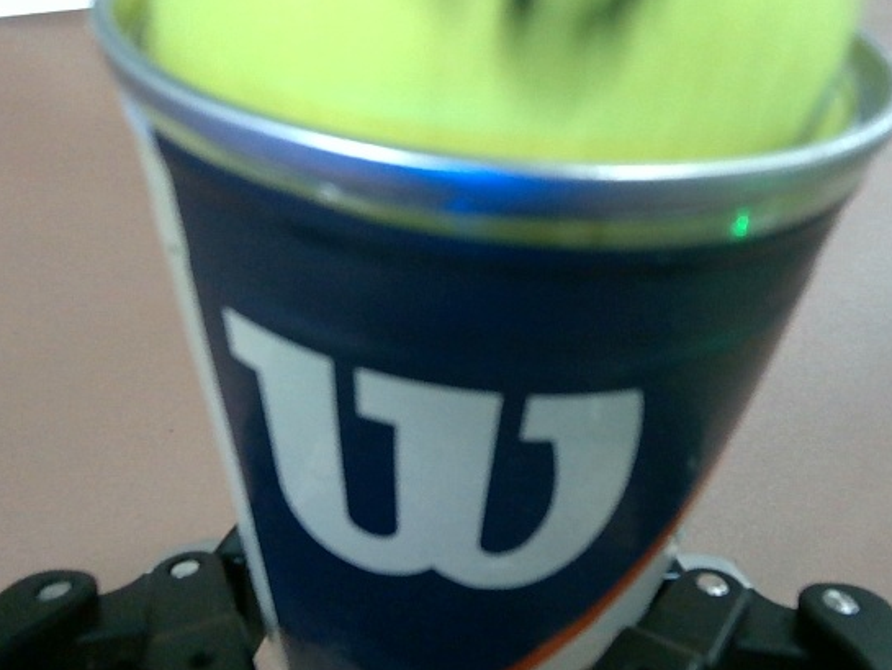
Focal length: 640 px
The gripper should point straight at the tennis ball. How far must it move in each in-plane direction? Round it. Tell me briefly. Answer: Correction is 1 cm right and 11 cm up.
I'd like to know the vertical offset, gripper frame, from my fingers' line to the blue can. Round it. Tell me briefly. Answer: The blue can is 6 cm up.
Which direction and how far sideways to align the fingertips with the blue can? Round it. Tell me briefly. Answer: Maybe 1 cm right.
